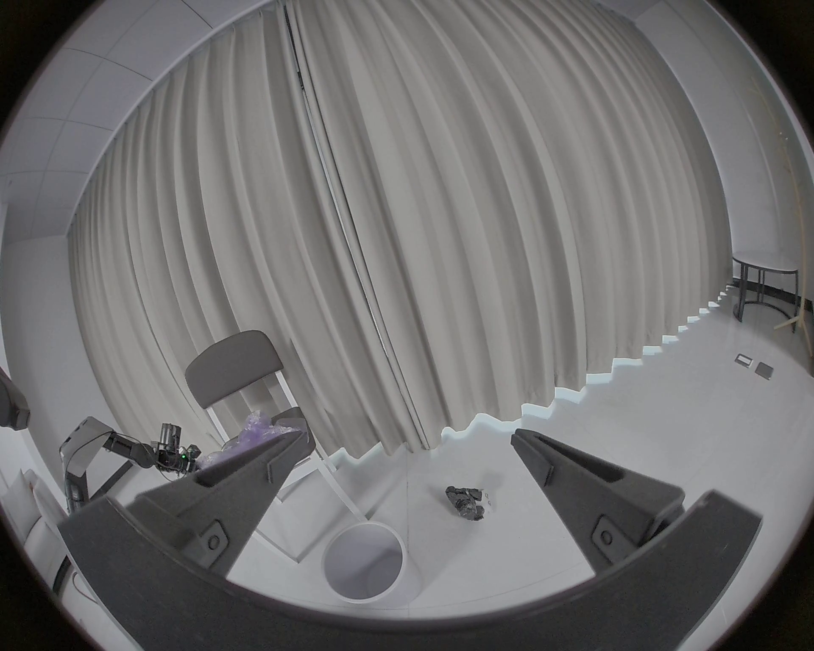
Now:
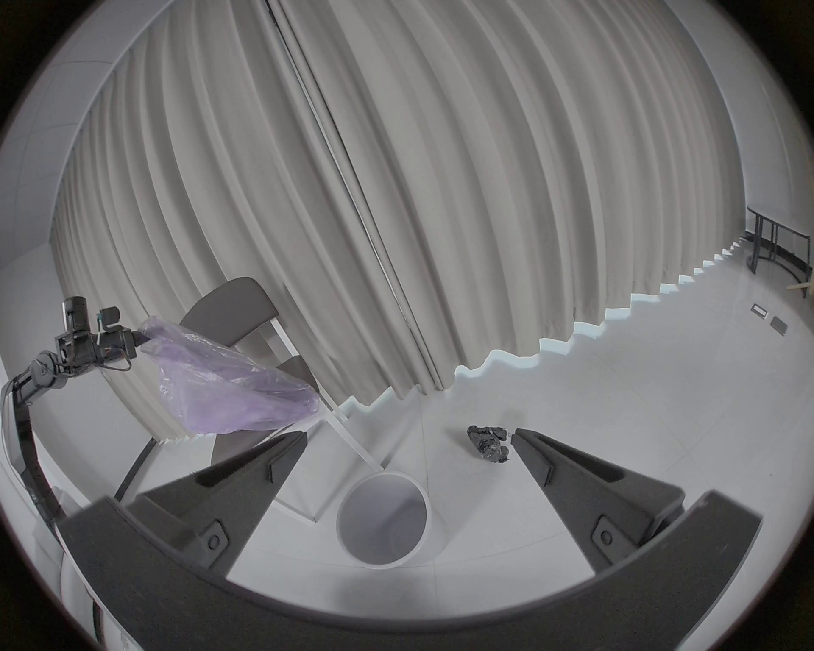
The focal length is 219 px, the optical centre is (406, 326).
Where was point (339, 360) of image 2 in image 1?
[334, 414]
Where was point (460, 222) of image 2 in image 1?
[451, 300]
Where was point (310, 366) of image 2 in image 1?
[307, 418]
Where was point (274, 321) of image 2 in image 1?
[278, 373]
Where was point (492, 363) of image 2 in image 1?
[477, 426]
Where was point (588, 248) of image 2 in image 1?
[568, 322]
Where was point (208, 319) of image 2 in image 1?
[218, 363]
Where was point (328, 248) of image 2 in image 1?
[334, 316]
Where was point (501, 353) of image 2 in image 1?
[486, 416]
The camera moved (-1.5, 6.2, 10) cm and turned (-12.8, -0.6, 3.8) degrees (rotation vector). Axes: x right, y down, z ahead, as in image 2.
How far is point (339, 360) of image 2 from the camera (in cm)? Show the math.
In image 1: (334, 414)
Lens distortion: small
With the camera's turn undone = (334, 414) rotated by (12.8, 0.6, -3.8) degrees = (345, 365)
Parallax in x = 345 - 339 = 6 px, too small to triangulate
Depth by eye ≈ 91.0 cm
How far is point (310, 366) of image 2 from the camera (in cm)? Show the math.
In image 1: (307, 418)
Lens distortion: too large to triangulate
Depth by eye ≈ 98.8 cm
